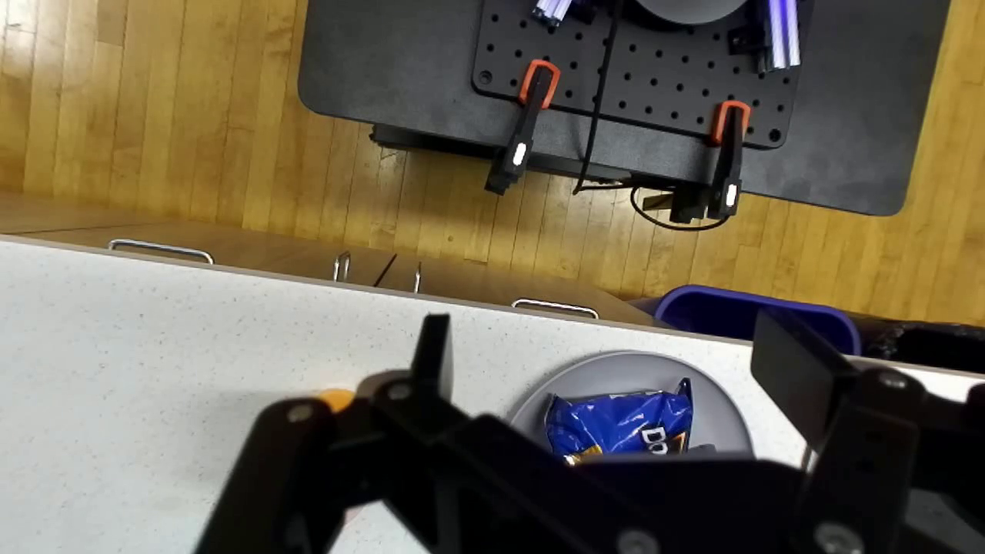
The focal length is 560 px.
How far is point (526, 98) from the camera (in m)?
0.491
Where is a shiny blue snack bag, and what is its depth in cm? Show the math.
Position in the image: (634, 422)
Opposite edges: (546, 433), (691, 414)
Size in pixels = sqrt((691 - 546)^2 + (433 - 414)^2) = 146 px
Actual size ≈ 13.5 cm
Depth = focal length * actual size / size in pixels = 560 * 13.5 / 146 = 51.8 cm
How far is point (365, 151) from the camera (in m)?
1.333
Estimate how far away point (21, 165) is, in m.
1.249
